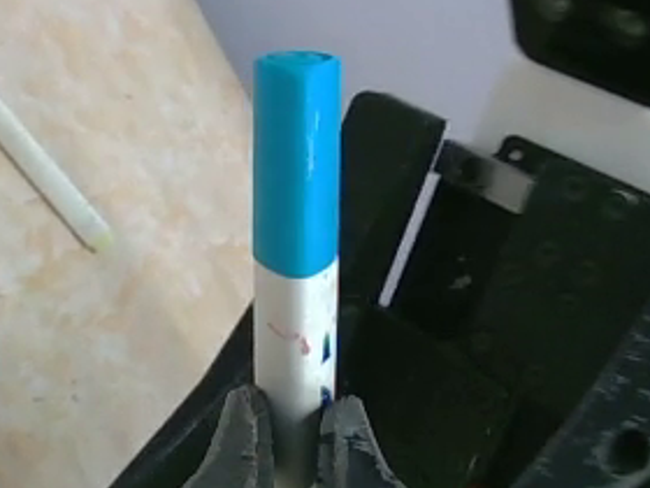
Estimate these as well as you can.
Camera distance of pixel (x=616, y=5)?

18.7 centimetres

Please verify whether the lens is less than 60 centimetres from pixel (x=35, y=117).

yes

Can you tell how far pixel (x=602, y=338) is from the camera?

19.2 centimetres

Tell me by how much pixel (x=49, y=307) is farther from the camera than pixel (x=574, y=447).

21.0 centimetres

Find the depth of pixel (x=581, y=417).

16.8 centimetres

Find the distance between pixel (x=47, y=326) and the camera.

36.8 centimetres

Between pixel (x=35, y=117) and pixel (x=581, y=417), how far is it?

33.7 centimetres

